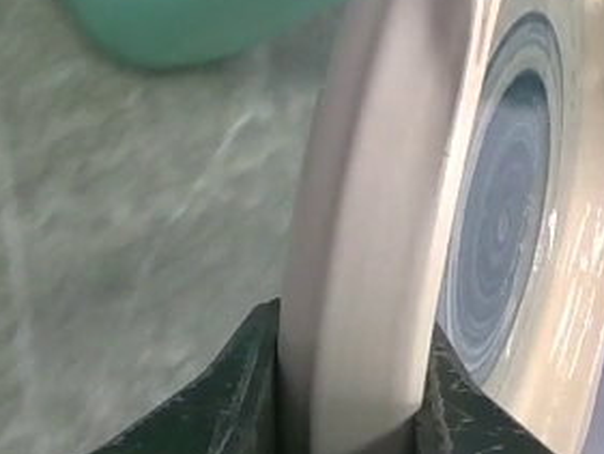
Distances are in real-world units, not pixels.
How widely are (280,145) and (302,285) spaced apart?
0.524 meters

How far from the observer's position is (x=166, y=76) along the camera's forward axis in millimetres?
556

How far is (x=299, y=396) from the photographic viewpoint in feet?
0.352

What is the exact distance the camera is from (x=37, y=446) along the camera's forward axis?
0.407m

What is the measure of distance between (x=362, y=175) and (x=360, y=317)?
1.7 cm

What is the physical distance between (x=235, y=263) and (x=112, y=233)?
0.093 meters

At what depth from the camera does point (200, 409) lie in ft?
0.324

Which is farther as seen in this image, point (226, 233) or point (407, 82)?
point (226, 233)

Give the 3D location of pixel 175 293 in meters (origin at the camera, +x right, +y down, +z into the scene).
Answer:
(-0.073, 0.039, 0.501)

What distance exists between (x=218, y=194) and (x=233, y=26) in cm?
11.2

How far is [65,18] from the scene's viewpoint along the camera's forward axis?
507mm

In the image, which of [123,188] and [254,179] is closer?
[123,188]

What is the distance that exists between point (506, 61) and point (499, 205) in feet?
0.130

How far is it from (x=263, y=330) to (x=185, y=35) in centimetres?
40.5

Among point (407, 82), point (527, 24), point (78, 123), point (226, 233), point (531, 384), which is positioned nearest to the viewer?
point (407, 82)

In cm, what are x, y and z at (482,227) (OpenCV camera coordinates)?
(4.3, 0.0, 19.6)

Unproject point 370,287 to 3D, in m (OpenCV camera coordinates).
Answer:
(0.008, 0.007, 0.098)

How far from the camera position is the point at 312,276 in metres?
0.102

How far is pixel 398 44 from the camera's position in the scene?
98 mm

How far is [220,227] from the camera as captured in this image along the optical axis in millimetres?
548

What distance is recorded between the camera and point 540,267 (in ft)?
0.783

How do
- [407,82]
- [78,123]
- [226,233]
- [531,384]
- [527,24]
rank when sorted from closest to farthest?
[407,82] < [527,24] < [531,384] < [78,123] < [226,233]
